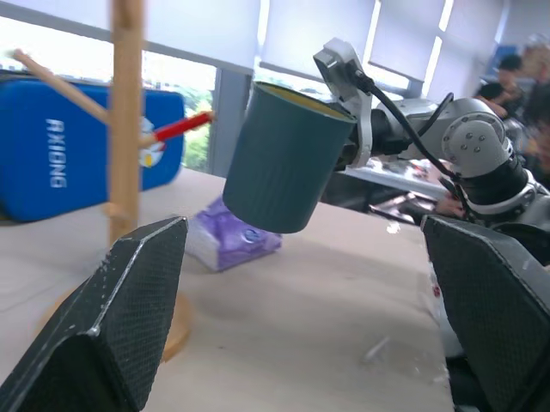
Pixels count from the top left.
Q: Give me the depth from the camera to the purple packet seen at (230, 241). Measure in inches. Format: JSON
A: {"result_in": 15.6}
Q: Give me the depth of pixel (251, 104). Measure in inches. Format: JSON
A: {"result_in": 10.4}
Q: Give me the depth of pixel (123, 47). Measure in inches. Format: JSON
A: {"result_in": 8.4}
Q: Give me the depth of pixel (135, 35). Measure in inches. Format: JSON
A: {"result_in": 8.3}
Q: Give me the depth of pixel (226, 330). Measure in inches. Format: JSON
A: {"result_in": 12.0}
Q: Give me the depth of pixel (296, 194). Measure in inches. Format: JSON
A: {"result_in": 10.4}
